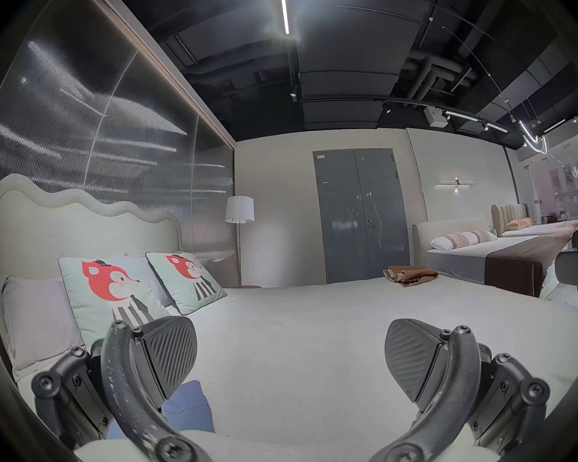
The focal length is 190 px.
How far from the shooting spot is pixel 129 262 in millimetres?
624

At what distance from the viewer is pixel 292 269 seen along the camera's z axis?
2889 mm

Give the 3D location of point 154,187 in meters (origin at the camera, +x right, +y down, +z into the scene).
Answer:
(-1.100, -0.352, 1.259)

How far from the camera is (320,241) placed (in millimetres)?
2880

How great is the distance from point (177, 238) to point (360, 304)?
4.791 feet

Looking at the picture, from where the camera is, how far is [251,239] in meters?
2.988

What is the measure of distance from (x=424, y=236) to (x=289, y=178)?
238.7cm

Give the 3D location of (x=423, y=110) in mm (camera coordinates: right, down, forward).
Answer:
(2869, -2603, 2784)

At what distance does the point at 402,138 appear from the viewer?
281.9cm

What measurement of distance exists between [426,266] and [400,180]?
4.927 feet

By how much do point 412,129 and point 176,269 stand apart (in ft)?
13.732

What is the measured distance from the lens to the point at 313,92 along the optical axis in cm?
208.3

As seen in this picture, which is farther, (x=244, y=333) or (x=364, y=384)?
(x=244, y=333)

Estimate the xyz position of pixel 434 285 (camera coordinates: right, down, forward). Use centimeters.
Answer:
(78.5, 29.4, 78.6)

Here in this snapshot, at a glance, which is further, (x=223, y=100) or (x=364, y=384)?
(x=223, y=100)

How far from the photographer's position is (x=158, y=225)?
1.219 meters

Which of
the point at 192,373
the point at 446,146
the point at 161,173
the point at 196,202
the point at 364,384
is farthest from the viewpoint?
the point at 446,146

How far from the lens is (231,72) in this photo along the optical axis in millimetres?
2211

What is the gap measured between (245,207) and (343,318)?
187.4cm

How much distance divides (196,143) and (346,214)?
7.744 ft

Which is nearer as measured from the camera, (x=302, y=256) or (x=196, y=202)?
(x=196, y=202)

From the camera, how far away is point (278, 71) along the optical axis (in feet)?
8.000

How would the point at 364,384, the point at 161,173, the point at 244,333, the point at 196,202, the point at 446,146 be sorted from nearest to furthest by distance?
1. the point at 364,384
2. the point at 244,333
3. the point at 161,173
4. the point at 196,202
5. the point at 446,146
